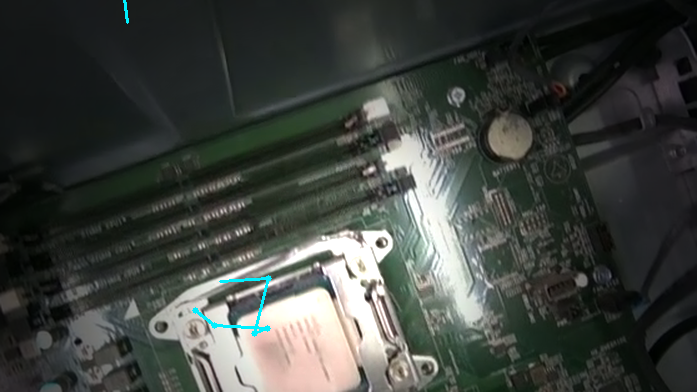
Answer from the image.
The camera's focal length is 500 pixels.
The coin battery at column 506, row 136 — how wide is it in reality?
2.3 cm.
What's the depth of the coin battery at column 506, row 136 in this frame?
20.5 cm.
